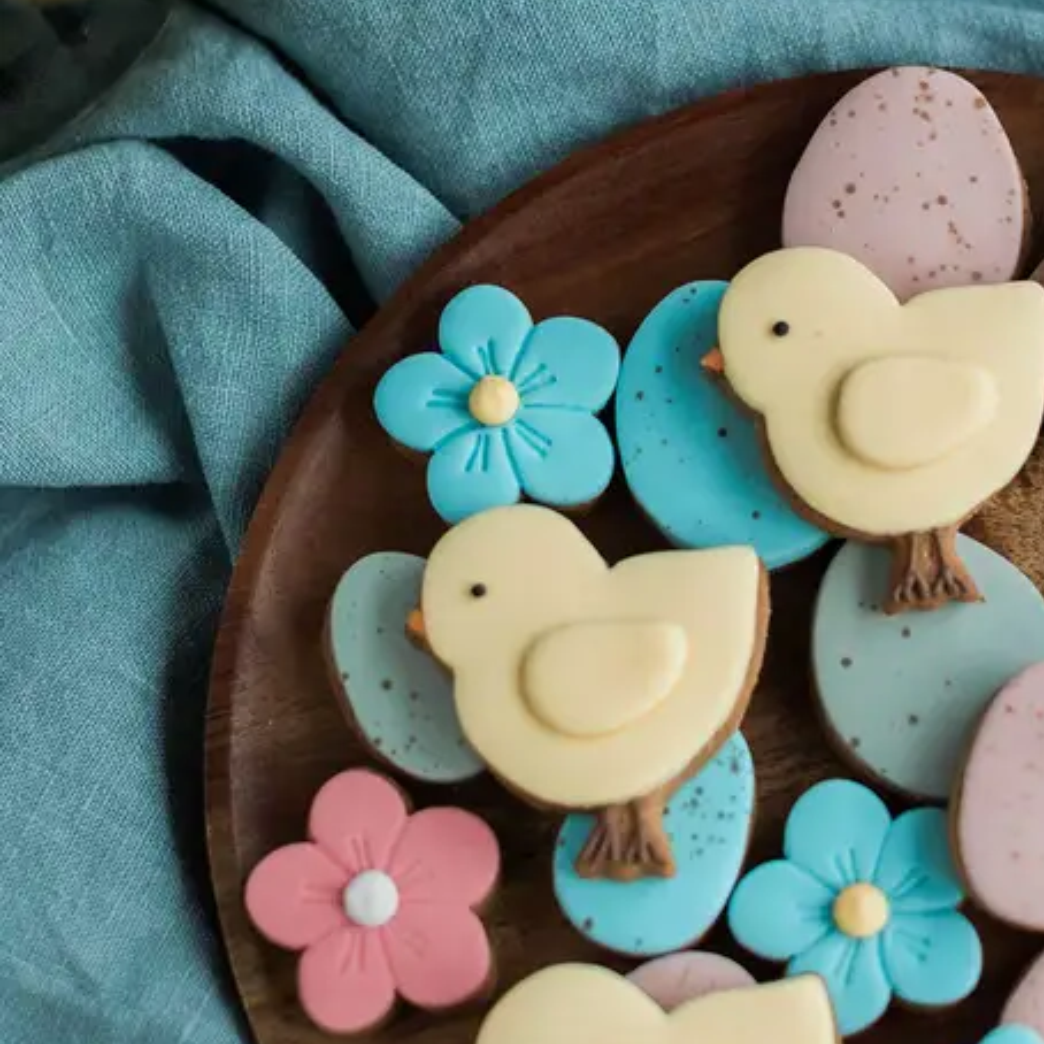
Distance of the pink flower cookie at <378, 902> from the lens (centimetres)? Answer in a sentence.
The pink flower cookie at <378, 902> appears at a camera distance of 58.7 centimetres.
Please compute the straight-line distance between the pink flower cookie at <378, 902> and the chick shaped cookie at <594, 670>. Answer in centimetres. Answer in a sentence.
The segment joining the pink flower cookie at <378, 902> and the chick shaped cookie at <594, 670> has a length of 6.6 centimetres.
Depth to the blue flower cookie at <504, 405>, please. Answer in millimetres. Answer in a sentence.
In this image, the depth of the blue flower cookie at <504, 405> is roughly 612 millimetres.
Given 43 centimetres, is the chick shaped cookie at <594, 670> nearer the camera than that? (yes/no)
no
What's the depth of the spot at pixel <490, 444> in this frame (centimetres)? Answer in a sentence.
Along the camera's viewing axis, the spot at pixel <490, 444> is 61.3 centimetres out.
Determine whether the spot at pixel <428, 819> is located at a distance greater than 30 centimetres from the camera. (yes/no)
yes
